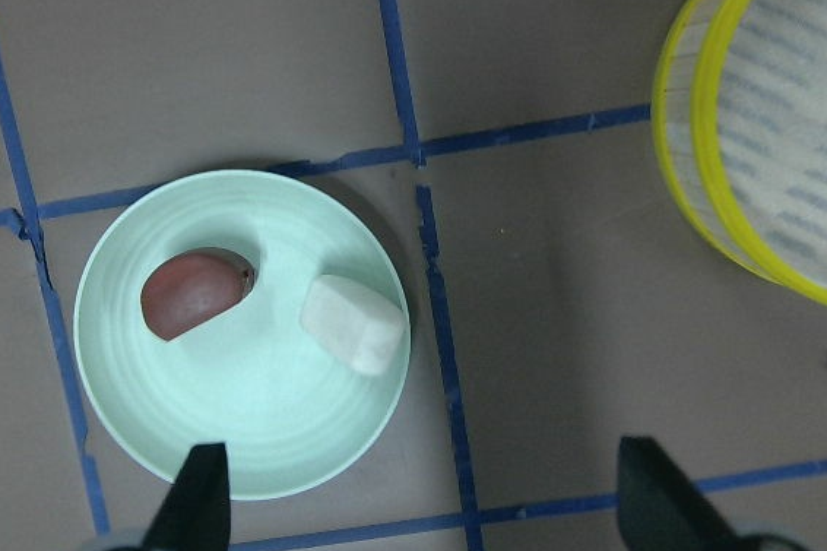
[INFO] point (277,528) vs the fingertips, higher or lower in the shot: lower
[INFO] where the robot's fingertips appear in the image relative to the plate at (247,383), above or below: below
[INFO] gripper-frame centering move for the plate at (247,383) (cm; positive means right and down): [-9.0, 7.7]
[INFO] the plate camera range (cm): 42.9
